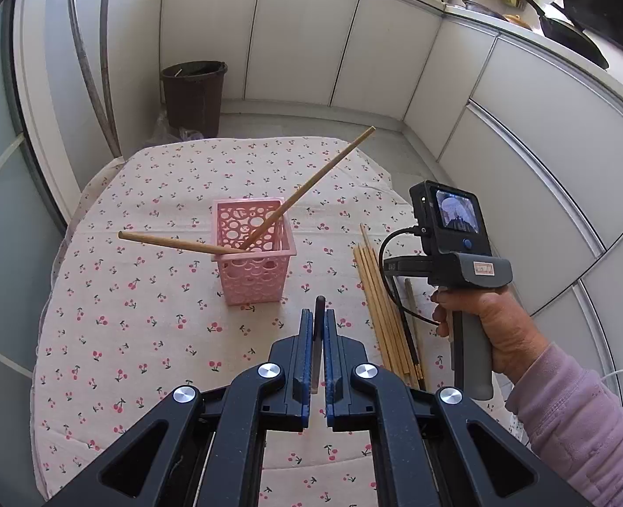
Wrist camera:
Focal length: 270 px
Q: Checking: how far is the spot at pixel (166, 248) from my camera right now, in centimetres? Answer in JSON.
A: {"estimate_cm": 33.5}
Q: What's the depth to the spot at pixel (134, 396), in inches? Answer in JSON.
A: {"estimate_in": 8.4}
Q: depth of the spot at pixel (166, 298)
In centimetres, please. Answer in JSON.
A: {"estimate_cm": 29.3}
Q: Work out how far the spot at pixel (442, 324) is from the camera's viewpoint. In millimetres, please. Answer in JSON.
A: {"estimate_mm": 244}
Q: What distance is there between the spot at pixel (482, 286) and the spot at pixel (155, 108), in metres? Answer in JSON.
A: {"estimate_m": 1.240}
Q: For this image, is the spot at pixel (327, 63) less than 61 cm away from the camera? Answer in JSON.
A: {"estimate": false}
